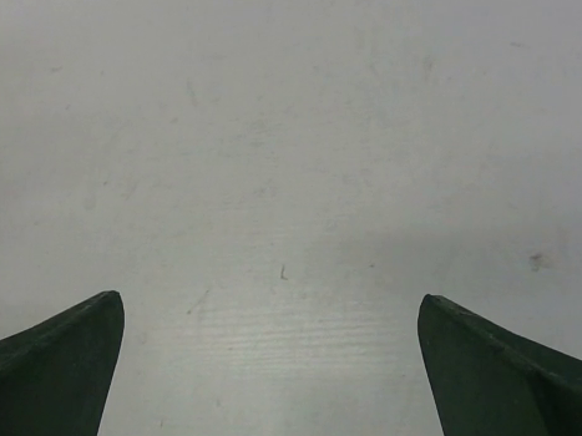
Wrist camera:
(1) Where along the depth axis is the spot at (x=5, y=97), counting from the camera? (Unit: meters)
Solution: about 0.412 meters
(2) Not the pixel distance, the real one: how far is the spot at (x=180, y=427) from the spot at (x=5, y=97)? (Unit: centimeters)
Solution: about 31.4 centimeters
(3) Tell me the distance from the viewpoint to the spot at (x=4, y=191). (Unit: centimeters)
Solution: about 37.9 centimeters
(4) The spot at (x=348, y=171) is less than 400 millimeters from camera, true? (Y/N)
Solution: Y
